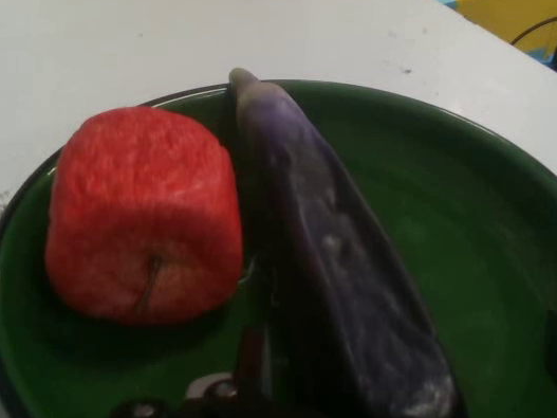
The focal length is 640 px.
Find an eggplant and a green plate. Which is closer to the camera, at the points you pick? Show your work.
Eggplant: at (374, 367), depth ≈ 18.2 cm
Green plate: at (501, 247), depth ≈ 26.5 cm
Compare the depths: 18.2 < 26.5
Closer: eggplant
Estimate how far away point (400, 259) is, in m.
0.215
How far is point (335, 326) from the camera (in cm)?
19.3
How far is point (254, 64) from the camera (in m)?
0.391
